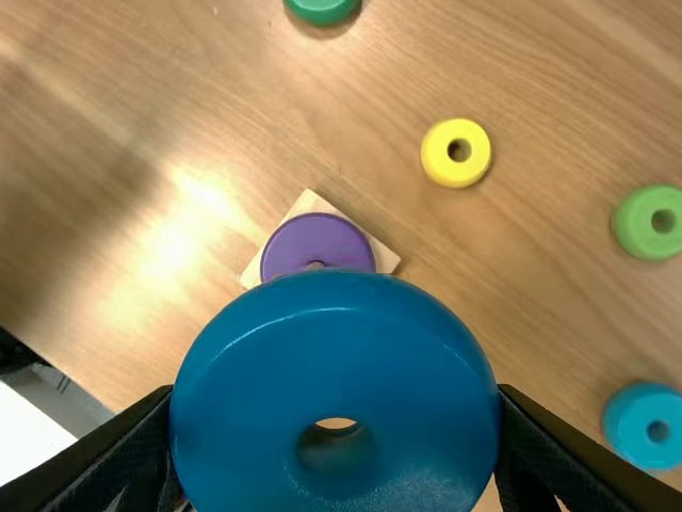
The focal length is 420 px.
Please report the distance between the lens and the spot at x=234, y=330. approx. 7.5 cm
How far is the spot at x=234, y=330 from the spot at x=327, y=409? approx. 2.3 cm
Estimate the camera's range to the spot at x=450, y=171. approx. 28.6 cm
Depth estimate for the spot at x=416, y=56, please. approx. 30.2 cm
